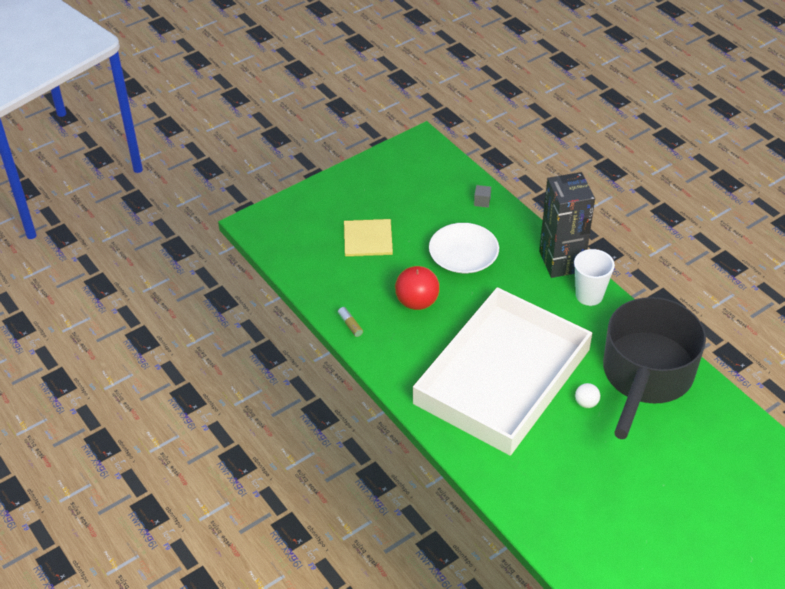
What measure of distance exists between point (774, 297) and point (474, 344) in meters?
1.36

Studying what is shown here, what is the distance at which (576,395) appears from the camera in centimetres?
218.3

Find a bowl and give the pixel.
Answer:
[464,248]

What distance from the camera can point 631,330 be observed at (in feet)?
7.54

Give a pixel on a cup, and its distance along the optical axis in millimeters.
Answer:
(592, 275), 2372 millimeters

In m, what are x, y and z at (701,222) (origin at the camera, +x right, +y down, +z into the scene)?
(0.873, -0.203, 3.534)

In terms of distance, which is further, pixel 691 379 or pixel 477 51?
pixel 477 51

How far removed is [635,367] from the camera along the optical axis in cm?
214.3

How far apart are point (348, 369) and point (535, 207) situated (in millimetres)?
1444

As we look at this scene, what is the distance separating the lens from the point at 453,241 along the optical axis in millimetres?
2467

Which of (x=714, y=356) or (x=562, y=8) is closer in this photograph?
(x=714, y=356)

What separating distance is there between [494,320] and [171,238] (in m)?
1.44

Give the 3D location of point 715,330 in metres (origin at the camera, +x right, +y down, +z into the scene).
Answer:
(0.844, 0.095, 3.262)

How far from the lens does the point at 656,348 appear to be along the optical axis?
228.1cm

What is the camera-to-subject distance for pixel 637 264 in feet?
11.24

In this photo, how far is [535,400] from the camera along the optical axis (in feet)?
7.23

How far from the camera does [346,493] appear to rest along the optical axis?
9.623 ft

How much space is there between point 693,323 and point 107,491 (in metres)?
1.46

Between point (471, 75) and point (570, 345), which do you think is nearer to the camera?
point (570, 345)
